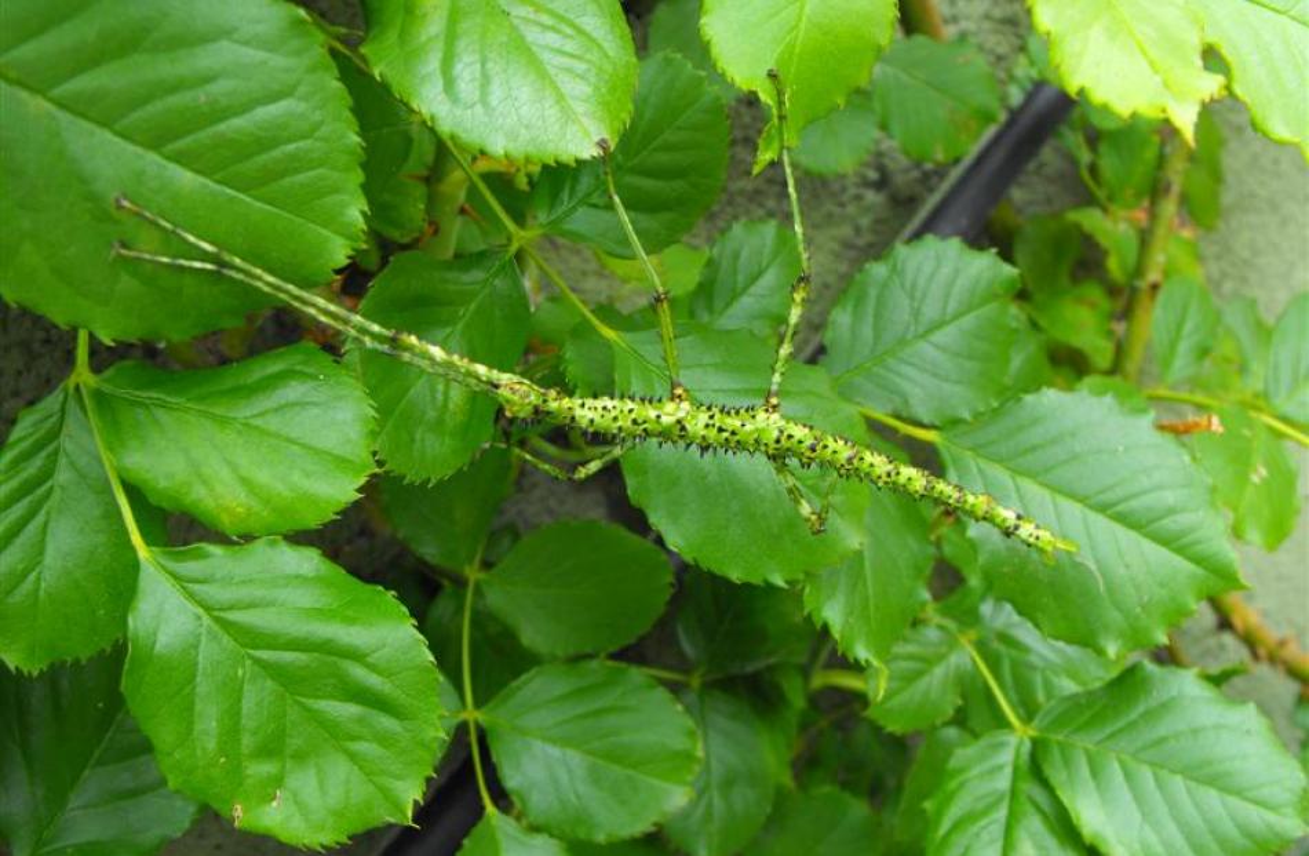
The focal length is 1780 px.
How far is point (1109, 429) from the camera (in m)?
0.392
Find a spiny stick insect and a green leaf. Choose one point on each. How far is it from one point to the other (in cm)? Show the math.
Spiny stick insect: at (638, 411), depth ~ 35.0 cm
Green leaf: at (280, 688), depth ~ 30.6 cm
Difference across the image ~ 7.8 cm
Depth difference = 35.0 - 30.6 = 4.4 cm
Straight-line distance = sqrt(difference across the image**2 + depth difference**2) = sqrt(7.8**2 + 4.4**2) = 9.0 cm
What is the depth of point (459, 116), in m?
0.299
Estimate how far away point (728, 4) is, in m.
0.306
